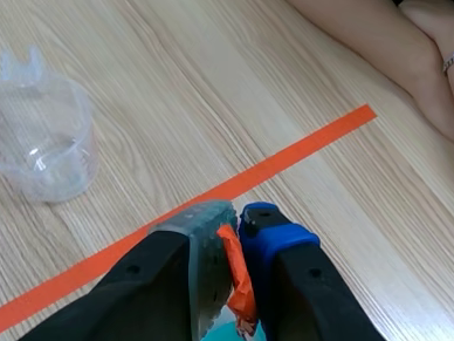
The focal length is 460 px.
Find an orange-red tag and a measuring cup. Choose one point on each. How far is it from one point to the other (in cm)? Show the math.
Orange-red tag: at (242, 305), depth: about 10.5 cm
Measuring cup: at (29, 120), depth: about 41.8 cm
Gap in the image plane: about 24.7 cm
Depth gap = 41.8 - 10.5 = 31.3 cm
Straight-line distance = sqrt(gap in the image plane^2 + depth gap^2) = sqrt(24.7^2 + 31.3^2) = 39.9 cm
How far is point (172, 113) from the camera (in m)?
0.478
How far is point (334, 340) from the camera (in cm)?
7.1
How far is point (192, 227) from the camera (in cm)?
10.6
